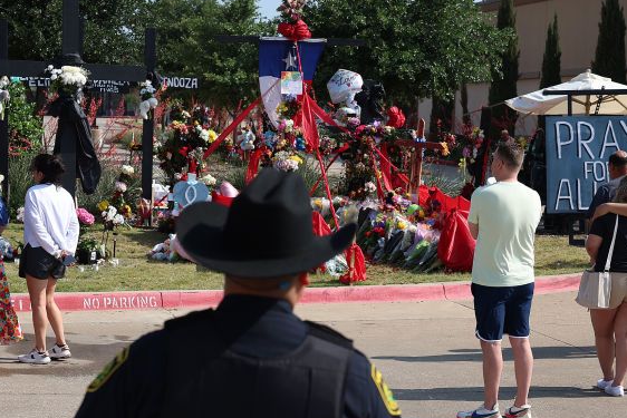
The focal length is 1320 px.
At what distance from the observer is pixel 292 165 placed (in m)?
16.3

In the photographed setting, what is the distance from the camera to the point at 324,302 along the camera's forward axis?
1454cm

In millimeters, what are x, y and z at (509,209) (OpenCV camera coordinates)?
(1206, 1, 8187)

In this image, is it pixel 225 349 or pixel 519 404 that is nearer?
pixel 225 349

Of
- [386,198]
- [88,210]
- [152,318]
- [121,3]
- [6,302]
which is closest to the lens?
[6,302]

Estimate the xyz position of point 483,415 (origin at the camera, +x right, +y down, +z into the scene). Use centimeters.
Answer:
(109, 133, 847)

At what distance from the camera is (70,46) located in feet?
57.4

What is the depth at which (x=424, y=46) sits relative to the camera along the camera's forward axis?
40.7 m

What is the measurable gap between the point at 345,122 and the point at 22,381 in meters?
8.73

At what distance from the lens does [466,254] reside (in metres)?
16.4

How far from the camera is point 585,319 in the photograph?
44.7 feet

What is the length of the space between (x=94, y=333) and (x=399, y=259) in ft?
18.5

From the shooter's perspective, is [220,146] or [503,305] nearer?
[503,305]

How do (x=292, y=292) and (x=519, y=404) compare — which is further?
(x=519, y=404)

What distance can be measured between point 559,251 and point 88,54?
18.7 metres

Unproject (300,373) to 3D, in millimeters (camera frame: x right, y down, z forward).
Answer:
(-27, 352, 2801)

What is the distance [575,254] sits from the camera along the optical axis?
742 inches

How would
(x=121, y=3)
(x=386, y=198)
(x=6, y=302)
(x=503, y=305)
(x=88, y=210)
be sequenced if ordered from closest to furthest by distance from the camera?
(x=503, y=305) < (x=6, y=302) < (x=386, y=198) < (x=88, y=210) < (x=121, y=3)

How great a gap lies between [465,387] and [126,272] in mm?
7086

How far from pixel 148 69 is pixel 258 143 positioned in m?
3.95

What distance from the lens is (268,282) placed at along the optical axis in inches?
114

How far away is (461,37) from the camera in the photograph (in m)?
40.8

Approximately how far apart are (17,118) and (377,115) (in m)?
7.36
